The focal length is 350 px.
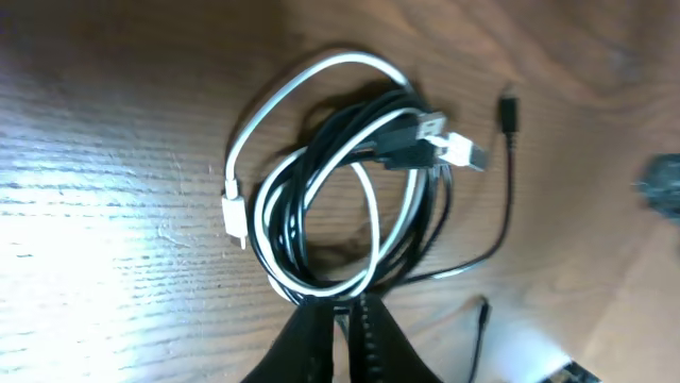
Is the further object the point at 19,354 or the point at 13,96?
the point at 19,354

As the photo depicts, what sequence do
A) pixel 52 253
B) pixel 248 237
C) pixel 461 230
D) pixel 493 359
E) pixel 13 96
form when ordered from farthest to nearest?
1. pixel 493 359
2. pixel 461 230
3. pixel 248 237
4. pixel 52 253
5. pixel 13 96

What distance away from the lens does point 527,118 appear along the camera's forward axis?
0.804 ft

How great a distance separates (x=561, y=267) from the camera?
43.1 centimetres

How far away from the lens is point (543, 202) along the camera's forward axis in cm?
32.0

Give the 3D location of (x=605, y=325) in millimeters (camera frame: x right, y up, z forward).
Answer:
(547, -276, 710)

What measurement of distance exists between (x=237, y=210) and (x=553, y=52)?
226 mm

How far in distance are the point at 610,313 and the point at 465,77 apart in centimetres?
76.9

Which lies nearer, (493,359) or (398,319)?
(398,319)

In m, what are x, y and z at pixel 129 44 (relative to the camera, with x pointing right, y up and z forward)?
(-0.065, 0.045, 0.104)

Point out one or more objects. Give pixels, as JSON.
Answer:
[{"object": "white cord", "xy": [236, 147]}, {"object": "black cord", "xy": [315, 202]}]

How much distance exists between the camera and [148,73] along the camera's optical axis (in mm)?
110

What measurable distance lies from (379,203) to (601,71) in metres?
0.232

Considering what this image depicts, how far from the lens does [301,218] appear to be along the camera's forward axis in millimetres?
151

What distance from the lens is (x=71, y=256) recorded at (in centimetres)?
11.9

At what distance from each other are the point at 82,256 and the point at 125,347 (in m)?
0.049

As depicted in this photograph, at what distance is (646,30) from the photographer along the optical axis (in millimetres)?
291

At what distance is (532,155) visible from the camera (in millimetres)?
271
